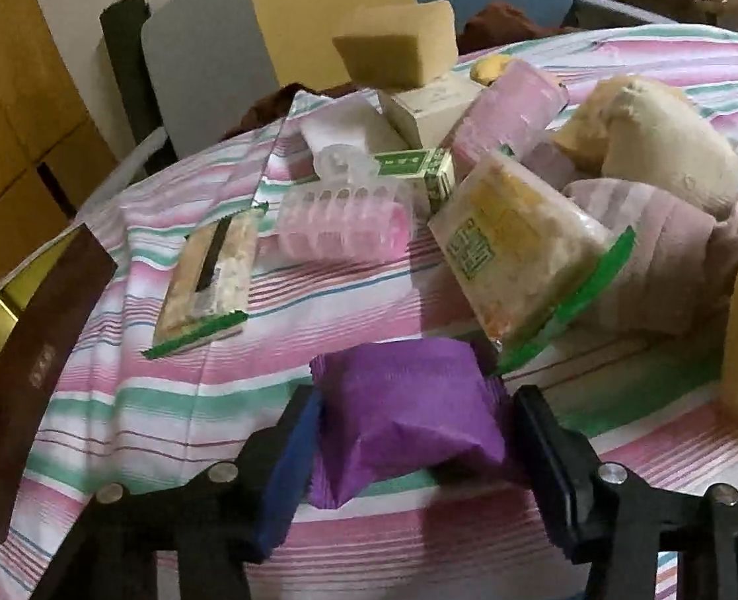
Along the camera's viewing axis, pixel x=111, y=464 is 16 centimetres out.
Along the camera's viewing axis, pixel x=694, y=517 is 6 centimetres out.
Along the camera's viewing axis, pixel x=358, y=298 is 19 centimetres out.
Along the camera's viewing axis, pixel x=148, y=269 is 27 centimetres out.
